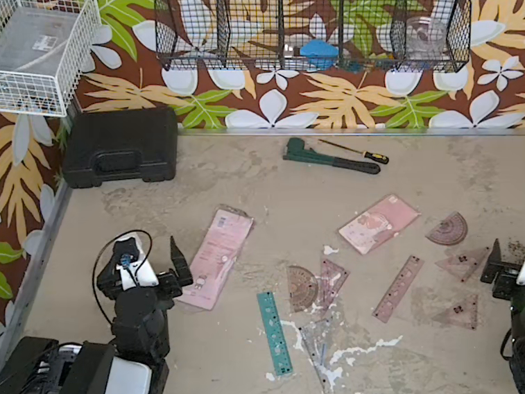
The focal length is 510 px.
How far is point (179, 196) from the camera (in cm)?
111.1
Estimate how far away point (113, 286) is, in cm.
79.3
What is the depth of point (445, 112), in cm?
122.8
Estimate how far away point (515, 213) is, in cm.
108.7
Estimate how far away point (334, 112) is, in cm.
123.4
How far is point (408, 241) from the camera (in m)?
1.045
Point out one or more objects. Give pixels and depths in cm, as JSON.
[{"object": "teal straight ruler", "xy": [268, 306], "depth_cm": 95.0}, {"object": "clear triangle ruler", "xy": [326, 338], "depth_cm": 91.0}, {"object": "pink protractor", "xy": [302, 284], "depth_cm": 97.9}, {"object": "black plastic tool case", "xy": [132, 144], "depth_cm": 118.8}, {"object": "yellow black screwdriver", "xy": [382, 159], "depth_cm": 116.2}, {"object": "green pipe wrench", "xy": [297, 149], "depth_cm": 117.9}]
